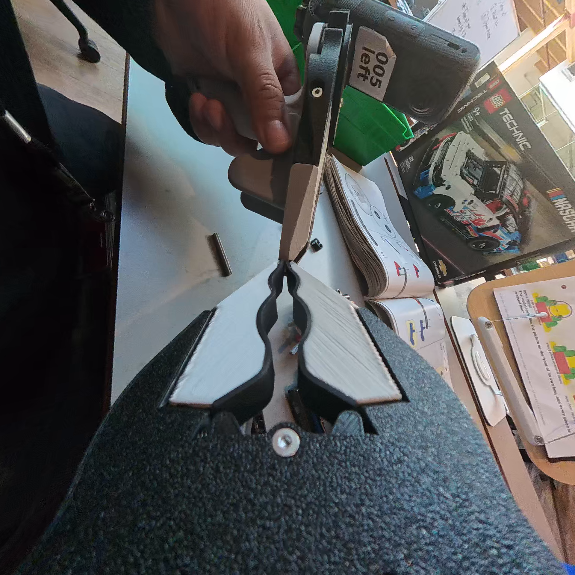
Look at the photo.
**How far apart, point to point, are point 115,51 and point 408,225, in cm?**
143.5 centimetres

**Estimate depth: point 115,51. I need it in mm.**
1047 millimetres

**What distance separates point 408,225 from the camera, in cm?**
60.7 centimetres

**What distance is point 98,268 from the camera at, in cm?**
21.0 centimetres

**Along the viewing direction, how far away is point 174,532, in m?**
0.040 metres

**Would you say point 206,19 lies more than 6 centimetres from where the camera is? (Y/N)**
Y

